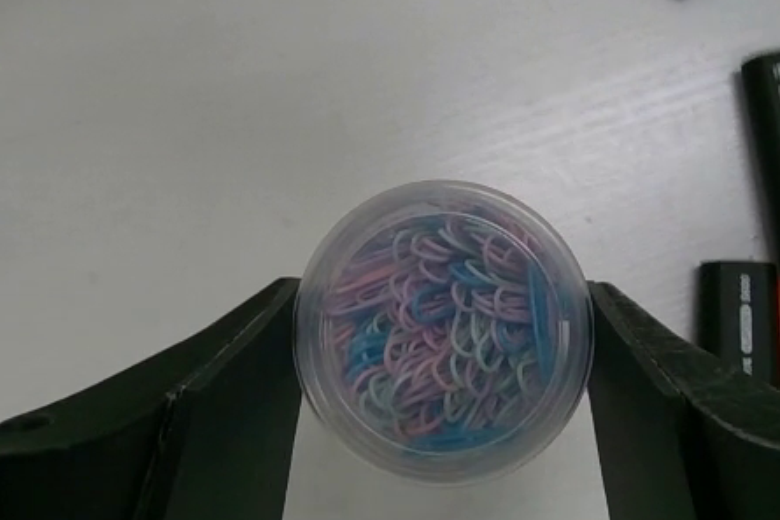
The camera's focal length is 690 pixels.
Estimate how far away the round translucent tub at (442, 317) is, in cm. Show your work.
True size ≈ 6.0 cm
Edge pixels: (443, 181), (443, 482)
Size in the image = 482 - 181 = 301 px
Depth = focal length * true size / size in the image = 690 * 6.0 / 301 = 13.8 cm
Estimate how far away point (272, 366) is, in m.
0.120
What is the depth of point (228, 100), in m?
0.234
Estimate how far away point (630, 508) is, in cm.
10.7
